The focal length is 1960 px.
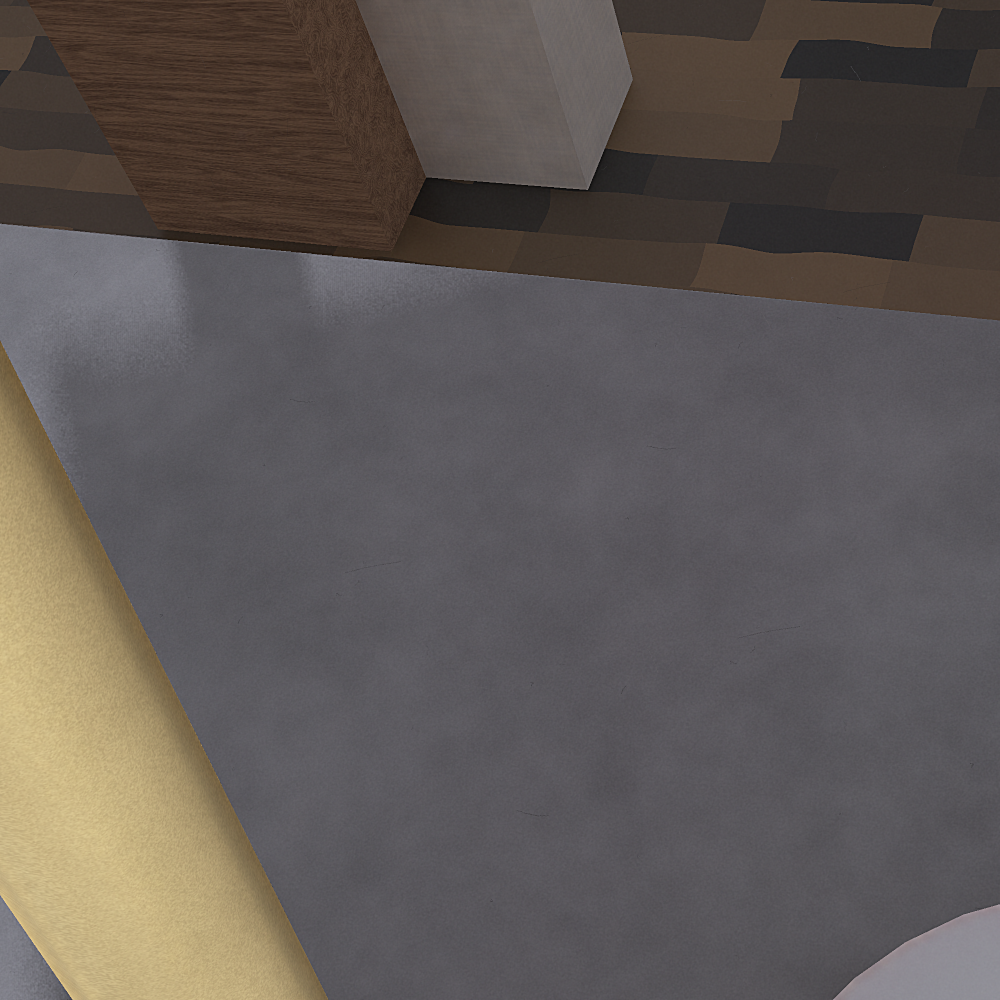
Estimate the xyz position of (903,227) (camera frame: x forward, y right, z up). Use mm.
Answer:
(1922, 397, 268)

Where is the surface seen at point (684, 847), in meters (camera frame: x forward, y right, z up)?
(0.631, 0.060, -0.112)

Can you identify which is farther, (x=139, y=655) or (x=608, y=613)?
(x=608, y=613)

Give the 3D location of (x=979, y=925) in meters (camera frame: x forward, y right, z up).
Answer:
(0.572, 0.140, -0.124)

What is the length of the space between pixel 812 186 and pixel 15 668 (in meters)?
1.79

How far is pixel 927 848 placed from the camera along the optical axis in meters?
0.61

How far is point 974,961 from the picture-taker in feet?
1.87

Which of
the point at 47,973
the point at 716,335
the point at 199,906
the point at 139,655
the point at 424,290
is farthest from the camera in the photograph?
the point at 424,290

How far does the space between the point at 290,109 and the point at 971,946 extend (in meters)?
1.50

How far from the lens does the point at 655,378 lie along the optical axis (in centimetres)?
74.5

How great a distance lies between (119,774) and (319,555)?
0.45 metres

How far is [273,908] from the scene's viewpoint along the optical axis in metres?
0.35

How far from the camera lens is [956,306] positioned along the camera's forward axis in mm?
1850

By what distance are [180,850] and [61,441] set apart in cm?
51.7

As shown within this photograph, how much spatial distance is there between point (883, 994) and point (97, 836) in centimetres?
33.6

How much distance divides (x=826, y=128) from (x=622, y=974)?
60.61 inches

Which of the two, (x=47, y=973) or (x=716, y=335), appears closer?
(x=47, y=973)

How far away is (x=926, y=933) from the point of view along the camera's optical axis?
57.4 cm

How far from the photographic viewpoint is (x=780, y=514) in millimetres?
695

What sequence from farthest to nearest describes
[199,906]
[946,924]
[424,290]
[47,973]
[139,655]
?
1. [424,290]
2. [47,973]
3. [946,924]
4. [199,906]
5. [139,655]

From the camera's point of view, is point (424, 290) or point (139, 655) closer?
point (139, 655)

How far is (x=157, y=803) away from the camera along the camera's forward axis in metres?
0.30

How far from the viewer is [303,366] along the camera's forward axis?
0.80 m
